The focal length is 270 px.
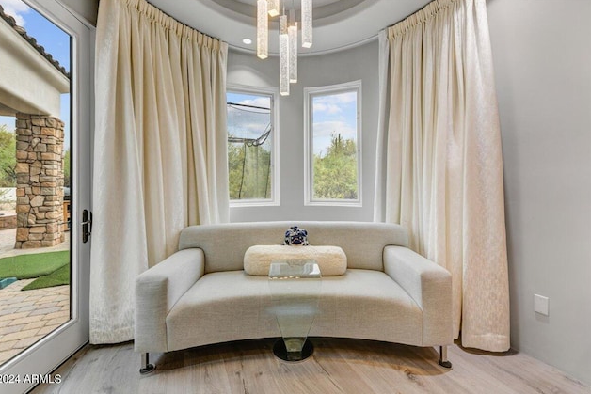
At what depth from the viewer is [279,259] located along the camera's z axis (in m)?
2.06

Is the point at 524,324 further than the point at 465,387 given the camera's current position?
Yes

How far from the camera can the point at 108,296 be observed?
1.84 metres

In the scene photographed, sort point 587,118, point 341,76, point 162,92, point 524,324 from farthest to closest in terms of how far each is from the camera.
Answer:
point 341,76, point 162,92, point 524,324, point 587,118

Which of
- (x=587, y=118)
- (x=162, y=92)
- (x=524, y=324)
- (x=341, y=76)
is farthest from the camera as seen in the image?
(x=341, y=76)

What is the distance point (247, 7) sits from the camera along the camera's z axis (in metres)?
2.44

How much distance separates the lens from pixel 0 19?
135cm

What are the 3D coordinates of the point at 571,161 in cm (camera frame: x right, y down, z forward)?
(157, -20, 153)

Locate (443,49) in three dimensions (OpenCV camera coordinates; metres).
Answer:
(1.14, -1.14, 2.06)

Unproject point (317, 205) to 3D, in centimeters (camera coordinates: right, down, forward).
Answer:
(26, 10, 314)

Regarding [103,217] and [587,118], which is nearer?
[587,118]

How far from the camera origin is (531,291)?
68.1 inches

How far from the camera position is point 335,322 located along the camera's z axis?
1737 millimetres

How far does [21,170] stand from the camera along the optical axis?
4.74 ft

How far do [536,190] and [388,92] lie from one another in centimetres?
147

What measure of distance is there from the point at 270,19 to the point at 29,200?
2.33 m

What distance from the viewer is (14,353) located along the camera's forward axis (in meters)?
1.41

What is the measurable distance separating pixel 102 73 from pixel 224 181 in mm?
1276

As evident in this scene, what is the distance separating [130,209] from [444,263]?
2.35 m

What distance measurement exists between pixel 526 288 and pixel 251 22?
9.87 ft

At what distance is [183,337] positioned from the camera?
161cm

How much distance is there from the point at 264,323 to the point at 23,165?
1.65m

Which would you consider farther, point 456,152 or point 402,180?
point 402,180
